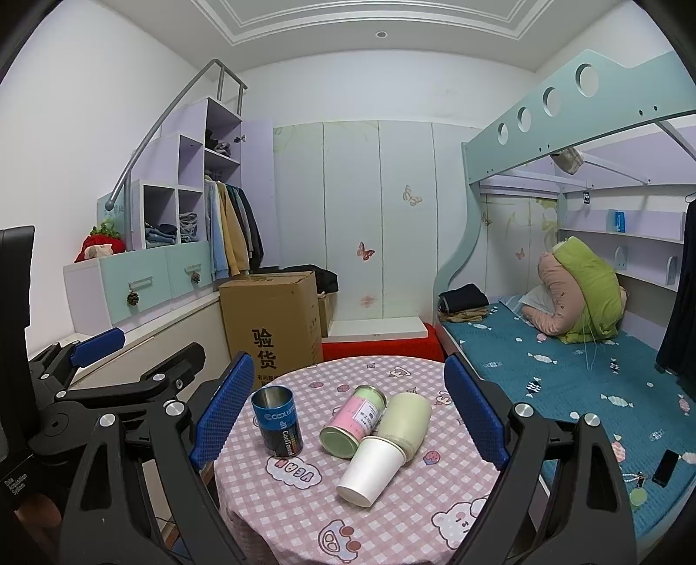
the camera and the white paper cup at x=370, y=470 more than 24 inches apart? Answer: nope
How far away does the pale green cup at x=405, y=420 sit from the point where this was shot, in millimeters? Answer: 362 millimeters
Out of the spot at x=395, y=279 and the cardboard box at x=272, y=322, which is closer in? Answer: the cardboard box at x=272, y=322
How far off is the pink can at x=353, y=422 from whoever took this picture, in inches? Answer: 14.7 inches
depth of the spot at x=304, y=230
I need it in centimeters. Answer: 187.9 centimeters
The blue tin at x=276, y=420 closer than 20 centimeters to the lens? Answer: nope
